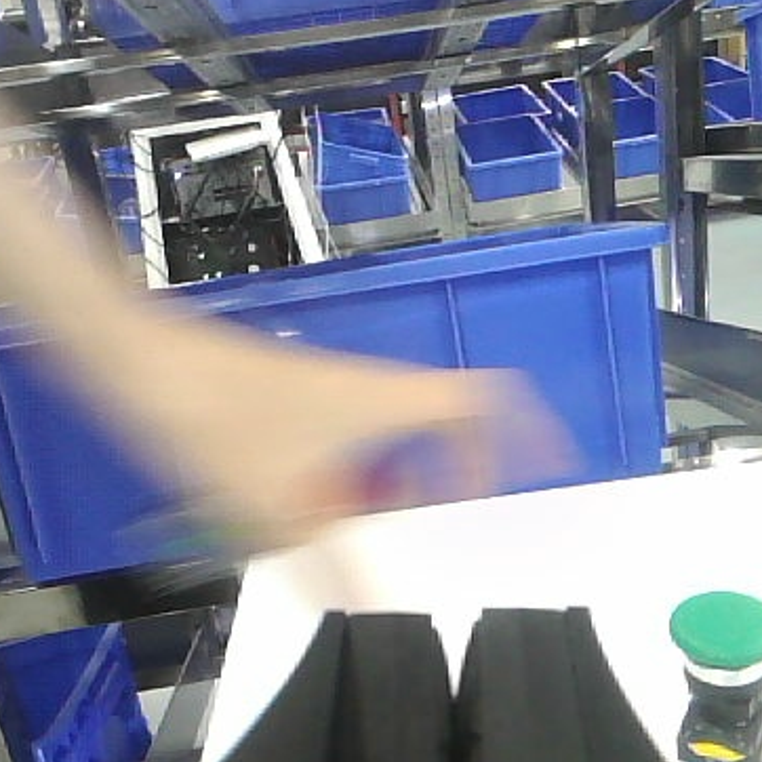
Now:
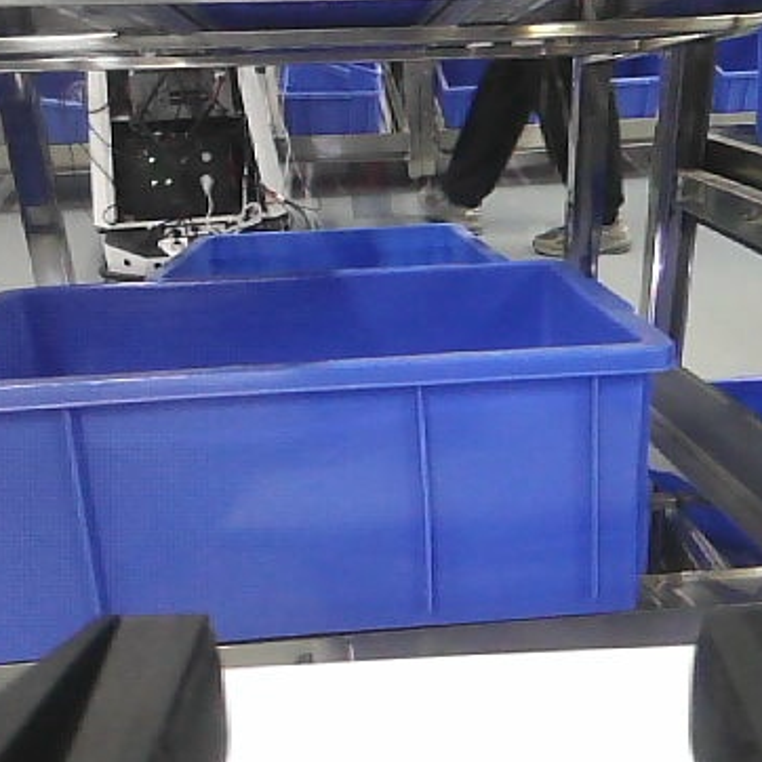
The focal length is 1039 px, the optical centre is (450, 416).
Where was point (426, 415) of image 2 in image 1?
[456, 307]
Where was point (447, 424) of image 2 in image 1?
[476, 315]
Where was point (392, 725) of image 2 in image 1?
[445, 542]
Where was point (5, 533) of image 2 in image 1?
[103, 446]
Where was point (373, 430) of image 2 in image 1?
[410, 325]
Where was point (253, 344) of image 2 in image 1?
hidden
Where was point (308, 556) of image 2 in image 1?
hidden
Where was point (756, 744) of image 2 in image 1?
on the gripper
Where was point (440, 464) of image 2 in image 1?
[472, 352]
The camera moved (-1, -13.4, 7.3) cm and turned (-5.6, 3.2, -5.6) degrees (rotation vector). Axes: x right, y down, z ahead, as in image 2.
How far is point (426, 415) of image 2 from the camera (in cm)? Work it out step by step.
Match in image 1: (456, 307)
Lens distortion: small
Corrected for the turn = (456, 307) rotated by (5.6, -3.2, 5.6) degrees = (413, 201)
Disparity in y = 201 - 415 = -214 px
Pixels from centre = 201 - 416 = -215 px
Depth = (focal length * move down - pixels from centre * move ahead) / disparity = (1039 * (-13.4) - (-215) * 7.3) / (-214) = (-13922.6 - (-1569.5)) / (-214) = -12353.1 / (-214) = 57.7 cm
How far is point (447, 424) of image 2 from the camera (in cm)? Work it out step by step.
Match in image 1: (476, 315)
Lens distortion: small
Corrected for the turn = (476, 315) rotated by (5.6, -3.2, 5.6) degrees = (433, 212)
Disparity in y = 212 - 424 = -212 px
Pixels from centre = 212 - 416 = -204 px
Depth = (focal length * move down - pixels from centre * move ahead) / disparity = (1039 * (-13.4) - (-204) * 7.3) / (-212) = (-13922.6 - (-1489.2)) / (-212) = -12433.4 / (-212) = 58.6 cm
